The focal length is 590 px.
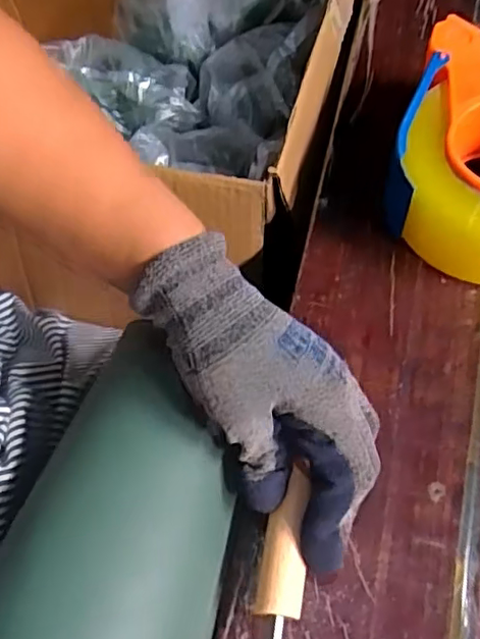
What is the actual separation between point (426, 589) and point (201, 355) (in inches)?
6.97

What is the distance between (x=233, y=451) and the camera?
1.037 ft

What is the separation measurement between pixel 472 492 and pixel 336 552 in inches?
3.91

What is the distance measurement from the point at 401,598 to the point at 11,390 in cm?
27.3

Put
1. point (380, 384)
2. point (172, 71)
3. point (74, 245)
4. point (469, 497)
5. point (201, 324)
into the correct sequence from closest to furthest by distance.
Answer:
point (201, 324) < point (74, 245) < point (469, 497) < point (380, 384) < point (172, 71)

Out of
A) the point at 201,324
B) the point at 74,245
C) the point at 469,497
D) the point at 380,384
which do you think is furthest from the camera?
the point at 380,384

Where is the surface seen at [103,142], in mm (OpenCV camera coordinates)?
(-62, -81, 282)

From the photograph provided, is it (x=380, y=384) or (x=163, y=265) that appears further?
(x=380, y=384)

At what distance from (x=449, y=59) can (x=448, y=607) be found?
0.338 m

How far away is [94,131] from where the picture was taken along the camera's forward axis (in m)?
0.282

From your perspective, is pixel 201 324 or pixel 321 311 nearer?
pixel 201 324

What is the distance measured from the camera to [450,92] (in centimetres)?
38.7

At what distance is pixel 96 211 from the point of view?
0.276m

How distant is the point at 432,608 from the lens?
29.9 centimetres

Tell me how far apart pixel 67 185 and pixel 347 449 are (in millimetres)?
173

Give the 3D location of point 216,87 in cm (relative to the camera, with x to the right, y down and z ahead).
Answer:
(-2.1, -21.7, 57.3)

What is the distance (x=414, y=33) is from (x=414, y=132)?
17.2cm

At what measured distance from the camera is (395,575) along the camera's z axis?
30.9cm

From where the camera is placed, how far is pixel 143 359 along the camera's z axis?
32.9 cm

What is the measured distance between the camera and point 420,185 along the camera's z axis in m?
0.359

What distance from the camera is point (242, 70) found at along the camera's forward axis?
560 mm

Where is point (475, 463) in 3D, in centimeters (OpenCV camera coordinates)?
(13.7, 8.4, 33.3)

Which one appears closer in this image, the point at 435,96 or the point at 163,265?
the point at 163,265
